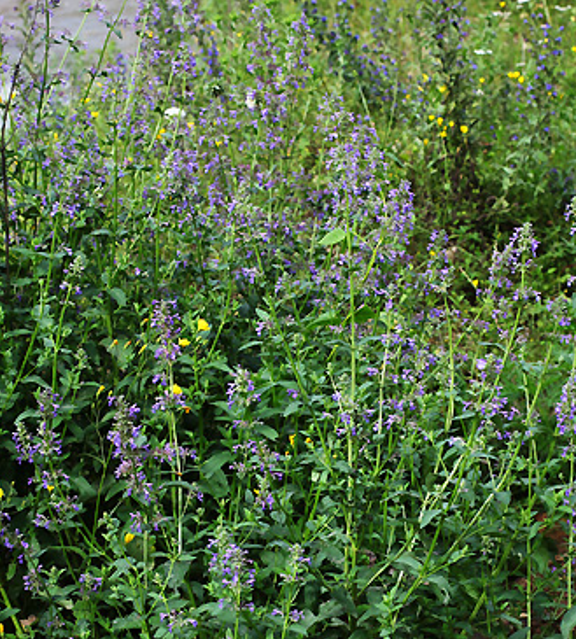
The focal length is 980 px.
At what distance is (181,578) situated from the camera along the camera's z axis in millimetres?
2341

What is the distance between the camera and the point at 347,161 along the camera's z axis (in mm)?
3355

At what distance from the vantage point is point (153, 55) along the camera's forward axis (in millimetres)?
4511

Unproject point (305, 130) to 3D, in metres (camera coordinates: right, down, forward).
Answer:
(0.08, -0.90, 4.65)

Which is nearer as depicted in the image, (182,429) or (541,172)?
(182,429)

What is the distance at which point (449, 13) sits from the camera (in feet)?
18.4

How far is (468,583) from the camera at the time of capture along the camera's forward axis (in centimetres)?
262

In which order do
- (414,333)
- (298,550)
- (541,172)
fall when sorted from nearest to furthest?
(298,550), (414,333), (541,172)

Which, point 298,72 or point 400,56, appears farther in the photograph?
point 400,56

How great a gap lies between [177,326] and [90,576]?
95 cm

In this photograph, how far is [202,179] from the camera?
4.52 meters

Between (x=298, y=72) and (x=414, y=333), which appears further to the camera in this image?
(x=298, y=72)

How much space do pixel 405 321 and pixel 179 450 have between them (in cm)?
97

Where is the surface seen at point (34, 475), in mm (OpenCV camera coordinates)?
(-782, 480, 3007)

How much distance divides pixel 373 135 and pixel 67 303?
199 cm

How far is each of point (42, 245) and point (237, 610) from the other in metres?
1.65

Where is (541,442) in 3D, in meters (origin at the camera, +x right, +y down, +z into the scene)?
(0.98, 0.47, 3.75)

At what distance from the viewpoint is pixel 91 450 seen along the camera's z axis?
3036mm

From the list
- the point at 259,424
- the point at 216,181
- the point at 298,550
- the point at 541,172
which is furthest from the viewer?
the point at 541,172

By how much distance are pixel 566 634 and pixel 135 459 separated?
3.73 feet

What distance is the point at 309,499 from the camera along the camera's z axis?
2.68 m

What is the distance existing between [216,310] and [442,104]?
9.83 ft

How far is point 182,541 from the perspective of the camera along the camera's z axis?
263 cm
